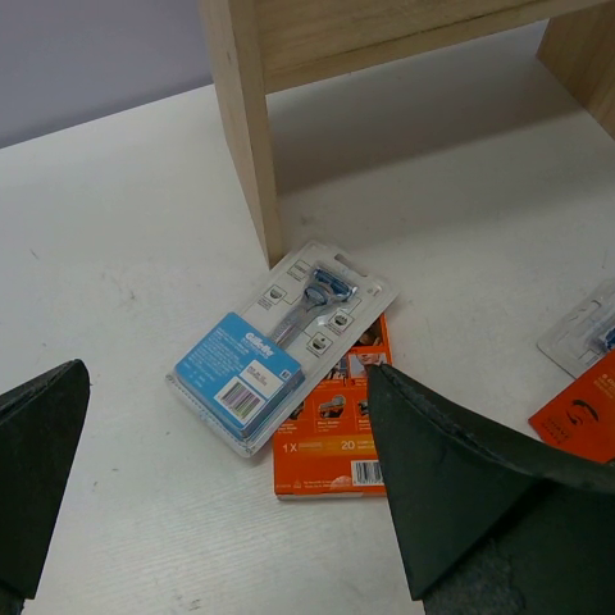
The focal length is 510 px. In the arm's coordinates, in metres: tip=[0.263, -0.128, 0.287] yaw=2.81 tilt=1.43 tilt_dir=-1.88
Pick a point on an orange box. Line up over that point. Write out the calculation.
Orange box: at (323, 442)
Going straight down, the gripper lands at: (283, 519)
Gap right in the image ≈ 0.033 m
Gap up in the image ≈ 0.052 m
Image right, in the arm's axes = (cos(yaw), sin(yaw)) = (cos(2.81), sin(2.81)) = (-0.946, 0.326)
Image up, in the arm's axes = (-sin(yaw), cos(yaw)) = (-0.326, -0.946)
Move = gap right * image right + gap up * image up = 0.033 * (-0.946, 0.326) + 0.052 * (-0.326, -0.946) = (-0.048, -0.038) m
Target = tip + move = (0.263, -0.128) + (-0.048, -0.038) = (0.215, -0.166) m
Distance to move = sqrt((-0.048)^2 + (-0.038)^2) = 0.061 m
Lined up already (within 0.02 m)? 0.061 >= 0.02, so no
